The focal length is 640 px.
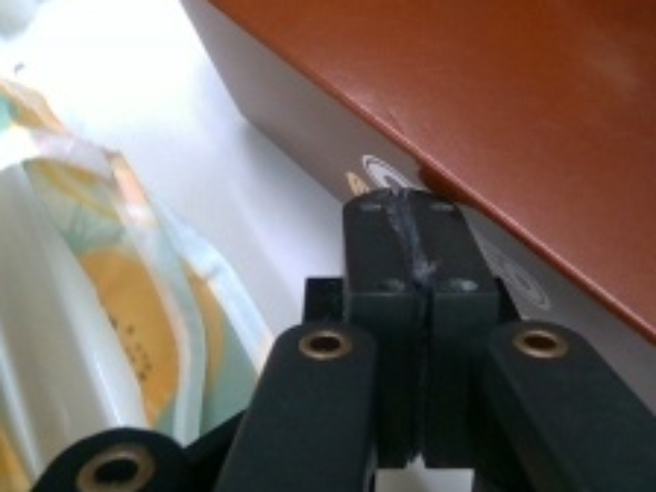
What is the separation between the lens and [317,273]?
152 mm

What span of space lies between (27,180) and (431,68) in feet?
0.271

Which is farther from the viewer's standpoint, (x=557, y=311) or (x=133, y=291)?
(x=133, y=291)

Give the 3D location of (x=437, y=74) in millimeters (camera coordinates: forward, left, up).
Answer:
(105, -18, 29)

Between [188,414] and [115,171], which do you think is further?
[115,171]

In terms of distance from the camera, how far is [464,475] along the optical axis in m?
0.126

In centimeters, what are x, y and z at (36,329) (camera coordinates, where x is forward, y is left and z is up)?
(12.5, 5.6, -1.6)

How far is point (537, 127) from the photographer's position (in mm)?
97

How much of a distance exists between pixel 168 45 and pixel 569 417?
173 mm

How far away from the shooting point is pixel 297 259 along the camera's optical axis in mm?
155

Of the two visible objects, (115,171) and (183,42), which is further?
(183,42)

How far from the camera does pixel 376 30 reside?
4.36 inches

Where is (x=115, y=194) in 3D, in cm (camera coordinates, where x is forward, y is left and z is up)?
(13.9, 4.6, 1.1)

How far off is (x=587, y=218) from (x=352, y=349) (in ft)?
0.139

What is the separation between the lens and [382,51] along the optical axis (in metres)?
0.109

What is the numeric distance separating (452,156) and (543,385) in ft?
0.126

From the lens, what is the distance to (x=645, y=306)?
83 millimetres

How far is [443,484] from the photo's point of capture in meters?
0.125

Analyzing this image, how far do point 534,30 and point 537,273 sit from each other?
0.045m

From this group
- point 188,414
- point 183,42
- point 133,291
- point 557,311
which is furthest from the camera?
point 183,42

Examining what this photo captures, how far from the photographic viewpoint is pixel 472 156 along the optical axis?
93 millimetres

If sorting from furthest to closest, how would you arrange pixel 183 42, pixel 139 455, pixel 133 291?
pixel 183 42 → pixel 133 291 → pixel 139 455

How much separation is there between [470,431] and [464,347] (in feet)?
0.038
